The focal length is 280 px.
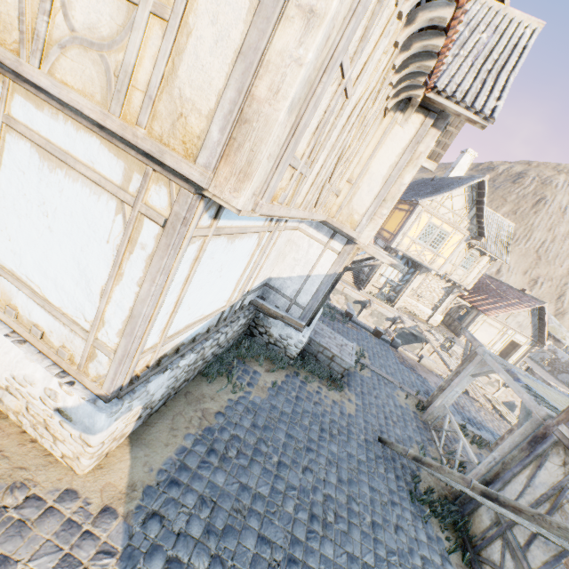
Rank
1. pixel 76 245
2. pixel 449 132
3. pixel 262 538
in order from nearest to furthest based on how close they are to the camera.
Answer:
pixel 76 245, pixel 262 538, pixel 449 132

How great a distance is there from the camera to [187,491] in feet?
13.5

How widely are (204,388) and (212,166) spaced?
4852 millimetres

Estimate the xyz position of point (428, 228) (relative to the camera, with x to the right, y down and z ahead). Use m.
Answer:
(9.36, -3.62, 18.55)

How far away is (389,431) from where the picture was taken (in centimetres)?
789

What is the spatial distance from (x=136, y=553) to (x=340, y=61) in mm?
5493

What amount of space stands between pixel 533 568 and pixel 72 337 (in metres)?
7.86

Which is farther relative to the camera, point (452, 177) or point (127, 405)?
point (452, 177)

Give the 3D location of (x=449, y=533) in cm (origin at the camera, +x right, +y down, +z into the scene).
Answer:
(340, 514, 586)

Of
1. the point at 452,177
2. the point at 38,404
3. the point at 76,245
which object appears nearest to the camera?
the point at 76,245

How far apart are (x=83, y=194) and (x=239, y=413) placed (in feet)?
15.4

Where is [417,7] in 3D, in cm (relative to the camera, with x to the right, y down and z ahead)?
(155, -323, 332)

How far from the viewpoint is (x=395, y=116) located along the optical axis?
5855 mm

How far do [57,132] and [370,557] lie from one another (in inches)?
289

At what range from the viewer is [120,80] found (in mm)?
2453

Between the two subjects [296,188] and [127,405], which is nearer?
[296,188]

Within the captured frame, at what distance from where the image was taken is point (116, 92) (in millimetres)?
2486

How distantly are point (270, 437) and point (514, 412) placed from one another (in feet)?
86.6

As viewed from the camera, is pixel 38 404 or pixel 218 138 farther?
pixel 38 404

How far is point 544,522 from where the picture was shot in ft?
10.5

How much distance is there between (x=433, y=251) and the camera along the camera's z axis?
18953 mm

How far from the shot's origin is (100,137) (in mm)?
2895

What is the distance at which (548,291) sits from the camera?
5897cm
